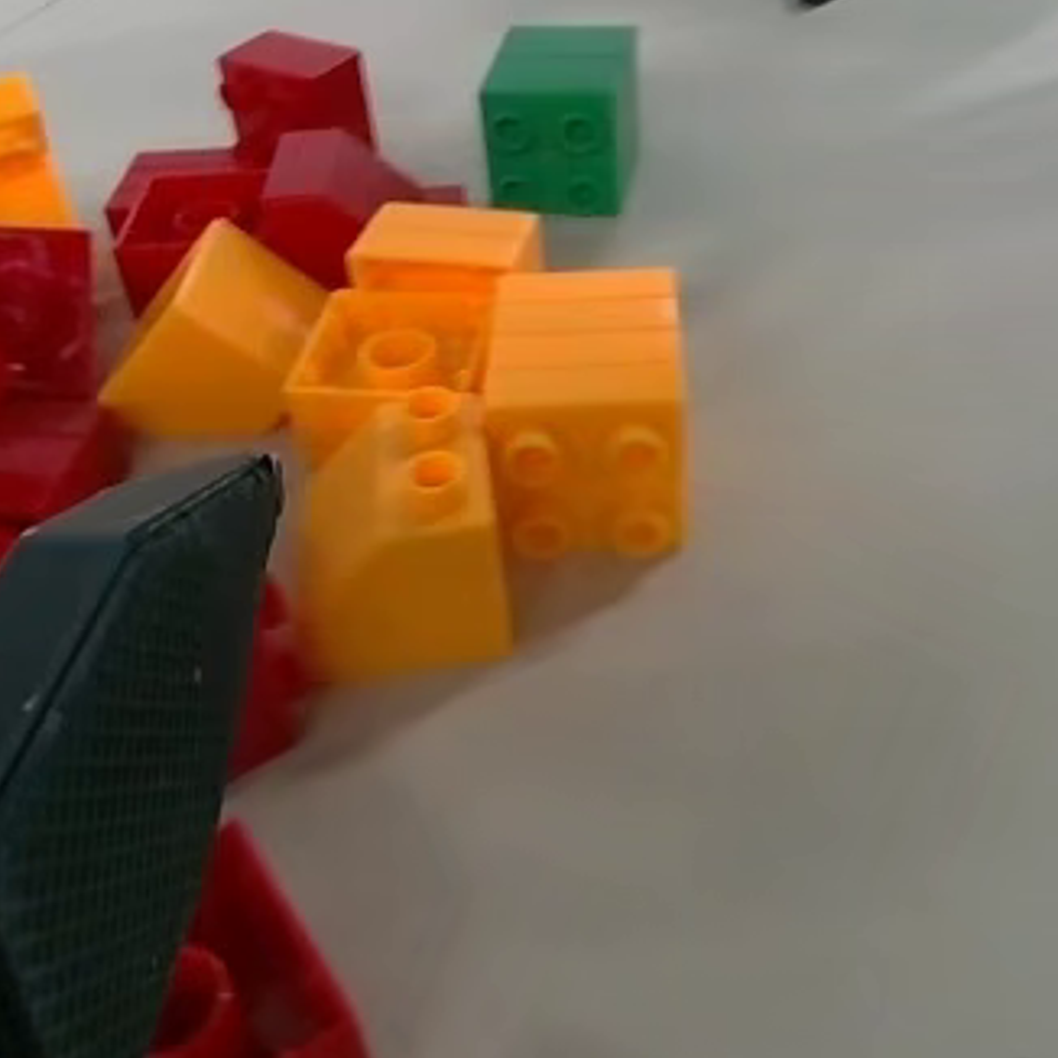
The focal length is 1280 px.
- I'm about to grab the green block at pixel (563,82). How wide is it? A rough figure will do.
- The green block at pixel (563,82) measures 3 cm across.
